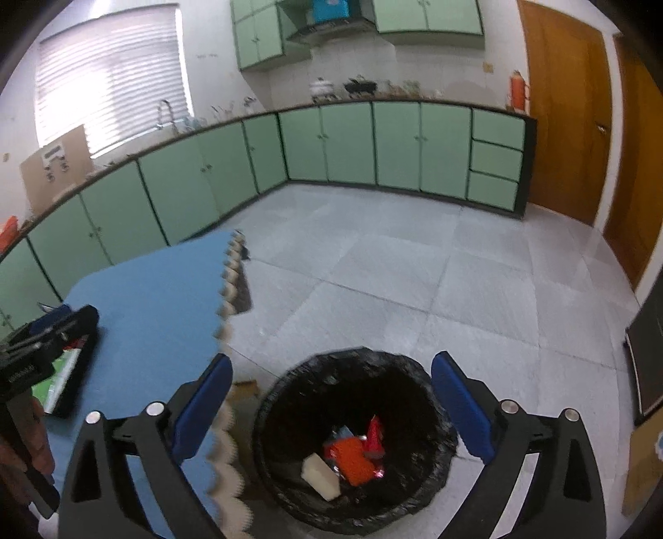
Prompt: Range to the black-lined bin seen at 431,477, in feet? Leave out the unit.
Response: 0.9

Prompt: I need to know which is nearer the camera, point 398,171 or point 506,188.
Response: point 506,188

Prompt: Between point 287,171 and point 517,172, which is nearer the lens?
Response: point 517,172

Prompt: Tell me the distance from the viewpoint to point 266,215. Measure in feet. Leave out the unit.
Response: 6.1

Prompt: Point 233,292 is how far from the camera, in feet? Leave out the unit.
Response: 1.2

